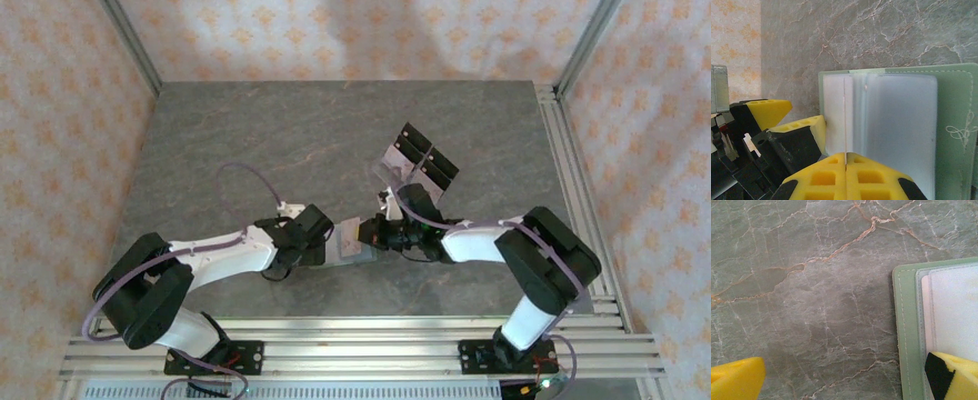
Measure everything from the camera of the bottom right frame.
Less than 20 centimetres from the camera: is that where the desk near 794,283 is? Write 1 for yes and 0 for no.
1

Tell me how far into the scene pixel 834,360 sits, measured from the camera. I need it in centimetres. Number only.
10.8

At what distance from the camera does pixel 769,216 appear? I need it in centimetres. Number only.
11.2

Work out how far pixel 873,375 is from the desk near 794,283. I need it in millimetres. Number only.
79

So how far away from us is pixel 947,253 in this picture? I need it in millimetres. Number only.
100

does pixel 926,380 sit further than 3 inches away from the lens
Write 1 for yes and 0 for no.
1

